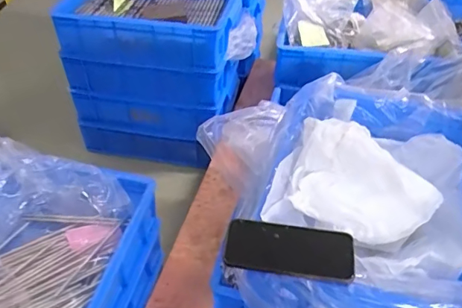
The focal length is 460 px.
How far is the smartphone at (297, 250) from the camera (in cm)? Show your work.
Opposite edges: (225, 242), (354, 259)
Physical span parallel to the image plane ≈ 16.7 cm
Span in pixels = √((354 - 225)² + (259 - 242)²) = 130 px
Depth = focal length × physical span / span in pixels = 460 × 16.7 / 130 = 59.1 cm
